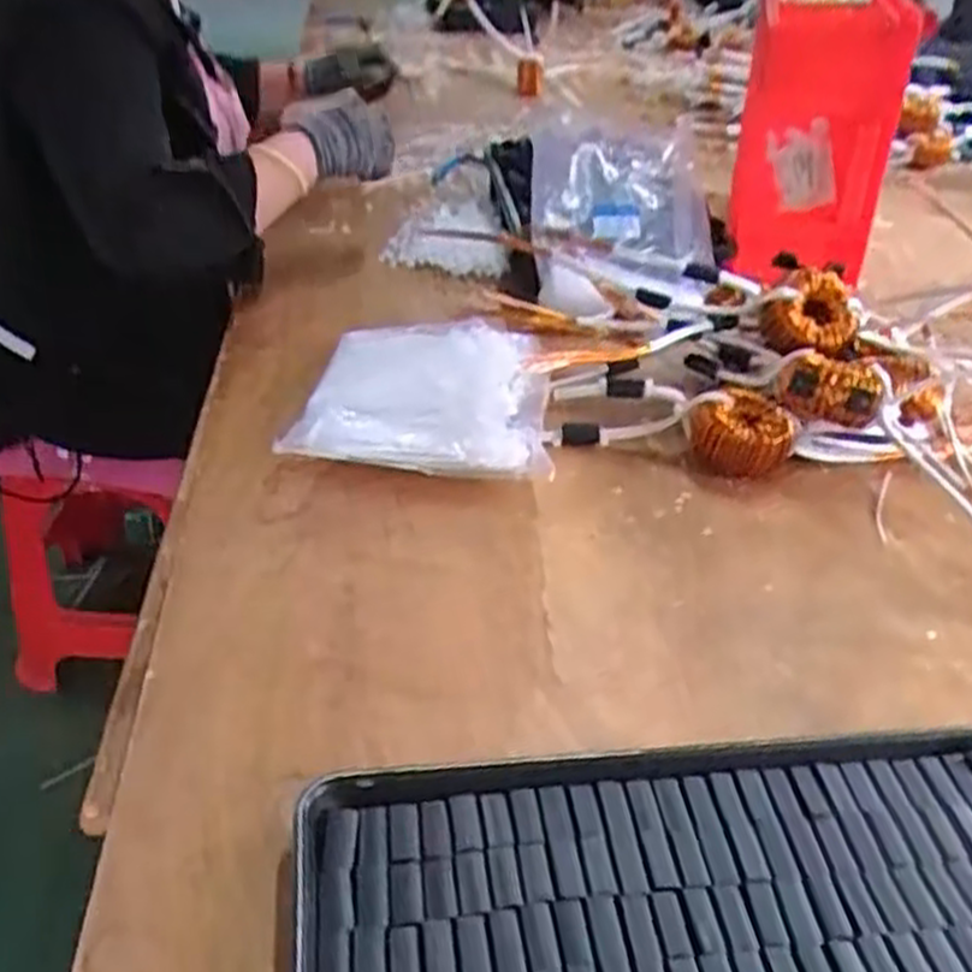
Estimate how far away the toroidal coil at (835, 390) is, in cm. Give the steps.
Edge pixels: (777, 377), (881, 402)
True span ≈ 8.5 cm
Span in pixels = √((881 − 777)² + (402 − 377)²) = 107 px
Focal length ≈ 960 px
Distance from the camera = focal length × true span / span in pixels = 960 × 8.5 / 107 = 76.3 cm
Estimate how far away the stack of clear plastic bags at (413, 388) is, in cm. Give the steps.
Edge pixels: (273, 450), (546, 450)
True span ≈ 23.4 cm
Span in pixels = 546 − 273 = 273 px
Distance from the camera = focal length × true span / span in pixels = 960 × 23.4 / 273 = 82.3 cm
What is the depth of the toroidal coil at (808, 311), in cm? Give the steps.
Edge pixels: (759, 318), (858, 318)
True span ≈ 8.5 cm
Span in pixels = 858 − 759 = 99 px
Distance from the camera = focal length × true span / span in pixels = 960 × 8.5 / 99 = 82.4 cm
